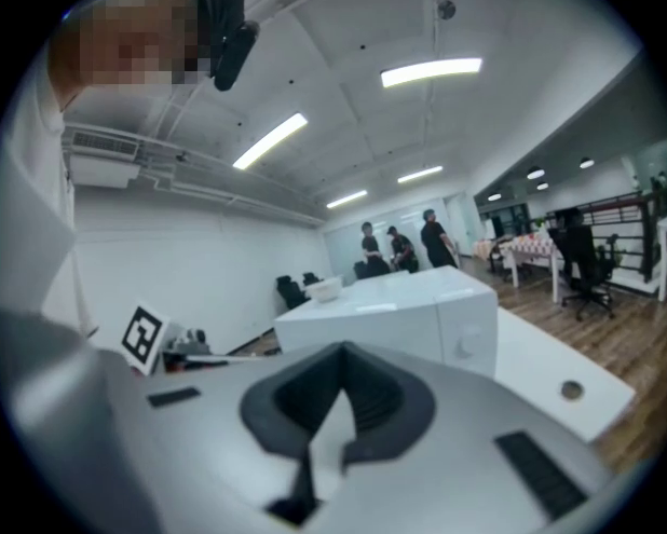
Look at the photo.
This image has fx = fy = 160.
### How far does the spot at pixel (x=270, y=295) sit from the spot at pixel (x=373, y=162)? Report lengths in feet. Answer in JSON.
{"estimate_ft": 15.1}

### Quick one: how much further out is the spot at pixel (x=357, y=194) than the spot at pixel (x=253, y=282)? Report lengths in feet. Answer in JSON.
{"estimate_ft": 3.8}

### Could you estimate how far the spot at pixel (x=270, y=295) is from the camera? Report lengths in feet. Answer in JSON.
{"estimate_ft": 12.1}

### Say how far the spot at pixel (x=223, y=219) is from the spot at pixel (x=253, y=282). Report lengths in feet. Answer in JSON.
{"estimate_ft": 4.8}

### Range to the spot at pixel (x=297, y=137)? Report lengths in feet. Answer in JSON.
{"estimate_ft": 9.2}

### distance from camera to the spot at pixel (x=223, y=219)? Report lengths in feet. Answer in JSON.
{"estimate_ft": 9.9}

